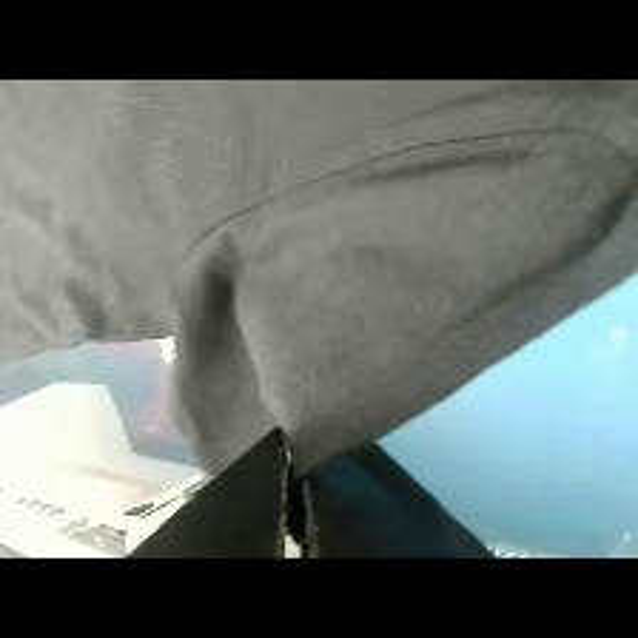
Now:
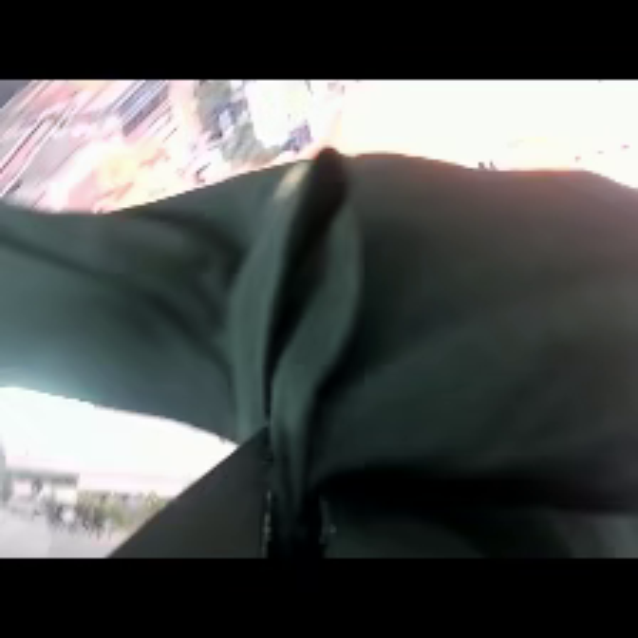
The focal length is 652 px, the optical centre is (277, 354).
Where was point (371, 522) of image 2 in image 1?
on the gripper
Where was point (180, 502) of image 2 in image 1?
on the gripper
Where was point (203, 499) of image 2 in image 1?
on the gripper
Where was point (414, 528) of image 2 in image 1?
on the gripper
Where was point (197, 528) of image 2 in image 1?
on the gripper
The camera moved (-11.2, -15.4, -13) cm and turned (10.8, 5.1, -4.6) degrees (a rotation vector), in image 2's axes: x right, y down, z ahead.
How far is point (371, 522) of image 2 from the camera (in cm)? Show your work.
Same point in image 1: it moves with the camera, so can't triangulate
Depth ≈ 11.1 cm
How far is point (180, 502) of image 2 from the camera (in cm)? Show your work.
Same point in image 1: it moves with the camera, so can't triangulate
Depth ≈ 11.7 cm
